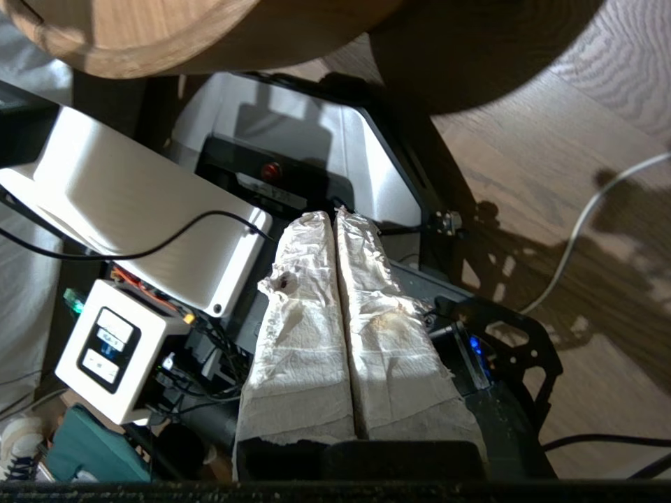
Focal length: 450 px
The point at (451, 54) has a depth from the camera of 0.726m.
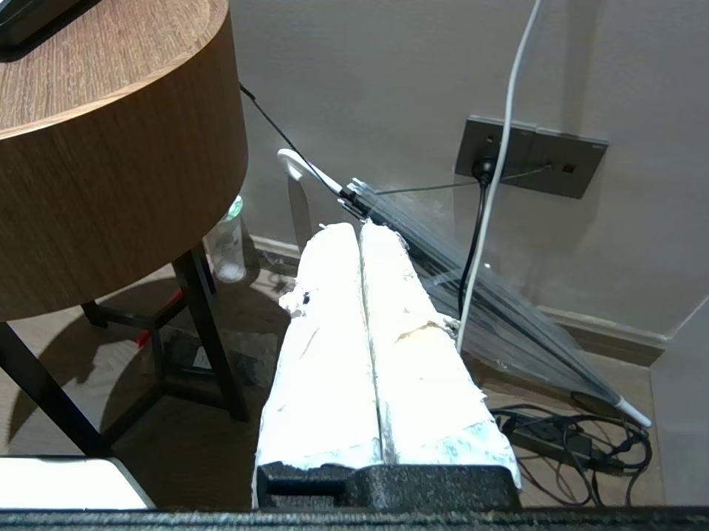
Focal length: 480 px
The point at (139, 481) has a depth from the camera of 0.683m.
